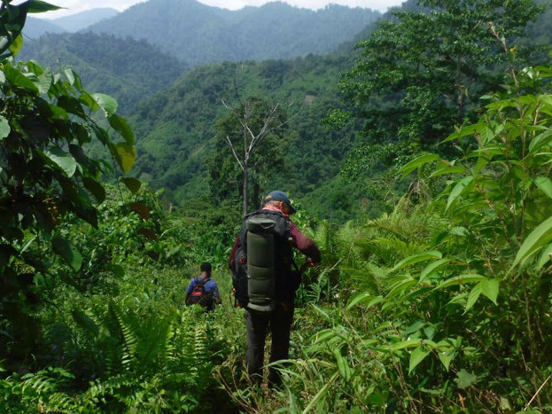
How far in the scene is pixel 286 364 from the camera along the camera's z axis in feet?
10.8

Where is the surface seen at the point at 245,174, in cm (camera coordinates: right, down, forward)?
(-144, -157, 2386)

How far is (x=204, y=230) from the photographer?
1681 cm

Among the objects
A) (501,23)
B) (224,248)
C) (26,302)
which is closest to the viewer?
(26,302)

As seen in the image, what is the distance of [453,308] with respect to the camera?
5.88 ft

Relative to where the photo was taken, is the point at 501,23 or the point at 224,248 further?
the point at 501,23

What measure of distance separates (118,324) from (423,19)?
18.4m

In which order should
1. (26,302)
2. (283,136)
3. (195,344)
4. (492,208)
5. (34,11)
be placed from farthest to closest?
(283,136) > (195,344) > (26,302) > (34,11) > (492,208)

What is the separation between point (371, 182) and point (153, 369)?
13.6 ft

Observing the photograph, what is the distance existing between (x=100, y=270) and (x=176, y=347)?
8.17 ft

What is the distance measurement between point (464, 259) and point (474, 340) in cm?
49

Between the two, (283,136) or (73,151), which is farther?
(283,136)

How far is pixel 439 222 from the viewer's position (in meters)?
2.82

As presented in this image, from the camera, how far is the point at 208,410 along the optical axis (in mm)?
3089

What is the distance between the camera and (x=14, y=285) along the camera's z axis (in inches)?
88.3

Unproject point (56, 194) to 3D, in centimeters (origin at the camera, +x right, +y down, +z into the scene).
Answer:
(-98, -5, 221)

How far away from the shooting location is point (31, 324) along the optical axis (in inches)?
98.8

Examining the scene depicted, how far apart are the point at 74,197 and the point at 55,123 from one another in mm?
329

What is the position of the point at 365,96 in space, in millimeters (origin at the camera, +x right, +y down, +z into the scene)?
(3326, -4116, 18529)

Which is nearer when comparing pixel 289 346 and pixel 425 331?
pixel 425 331

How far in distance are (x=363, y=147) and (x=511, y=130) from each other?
17770mm

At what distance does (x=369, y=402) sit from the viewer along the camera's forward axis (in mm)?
1786

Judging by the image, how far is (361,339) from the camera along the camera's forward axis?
1.92m
